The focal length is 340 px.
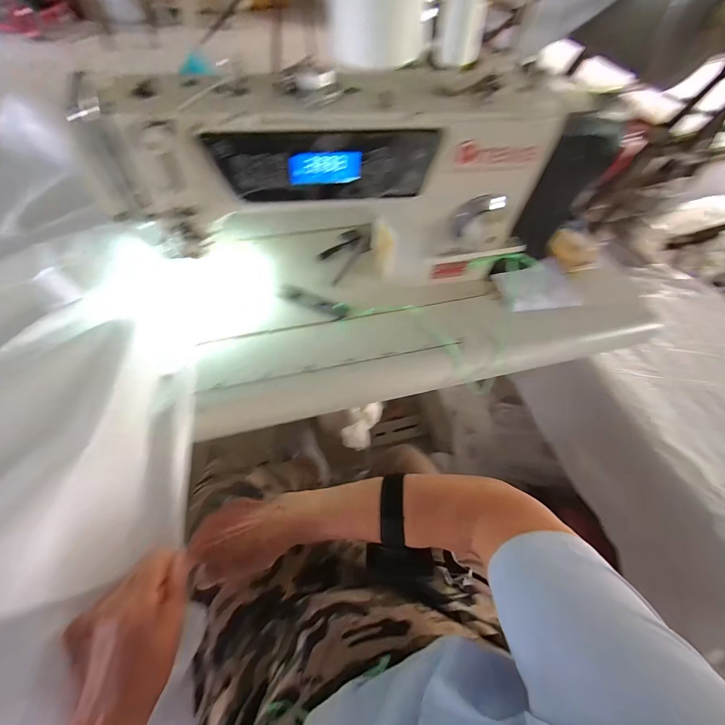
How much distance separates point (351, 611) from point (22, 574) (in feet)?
0.933

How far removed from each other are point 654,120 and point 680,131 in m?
0.506

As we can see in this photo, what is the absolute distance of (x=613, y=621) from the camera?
0.590ft

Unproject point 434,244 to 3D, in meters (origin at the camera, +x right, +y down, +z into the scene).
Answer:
(0.089, -0.146, 0.421)

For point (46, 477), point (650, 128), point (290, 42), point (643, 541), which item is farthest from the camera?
point (290, 42)

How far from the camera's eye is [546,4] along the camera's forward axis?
57.87 inches

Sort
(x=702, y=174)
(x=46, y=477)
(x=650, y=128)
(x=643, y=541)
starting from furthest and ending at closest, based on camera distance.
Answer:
(x=702, y=174)
(x=650, y=128)
(x=643, y=541)
(x=46, y=477)

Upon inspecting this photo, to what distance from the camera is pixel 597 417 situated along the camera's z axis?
61.4cm

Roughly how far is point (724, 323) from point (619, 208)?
966 mm

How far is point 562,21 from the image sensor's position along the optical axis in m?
1.474

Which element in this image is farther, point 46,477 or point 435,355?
point 435,355

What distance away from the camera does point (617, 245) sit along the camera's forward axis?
1.141m

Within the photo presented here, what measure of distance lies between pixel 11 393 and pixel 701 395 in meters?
0.922

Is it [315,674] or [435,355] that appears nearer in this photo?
[315,674]

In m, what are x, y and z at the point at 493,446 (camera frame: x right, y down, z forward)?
(0.359, 0.230, 0.929)

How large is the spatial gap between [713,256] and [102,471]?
5.088 feet

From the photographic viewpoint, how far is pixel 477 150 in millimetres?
327

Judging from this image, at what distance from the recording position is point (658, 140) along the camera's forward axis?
48.62 inches

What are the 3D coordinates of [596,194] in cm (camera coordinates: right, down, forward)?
(99.1, -71.2, 144.0)

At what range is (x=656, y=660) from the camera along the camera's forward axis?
15.9cm

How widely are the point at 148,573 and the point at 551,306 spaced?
0.543 m

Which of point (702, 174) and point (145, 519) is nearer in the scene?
point (145, 519)

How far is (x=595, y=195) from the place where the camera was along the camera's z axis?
1.449 meters
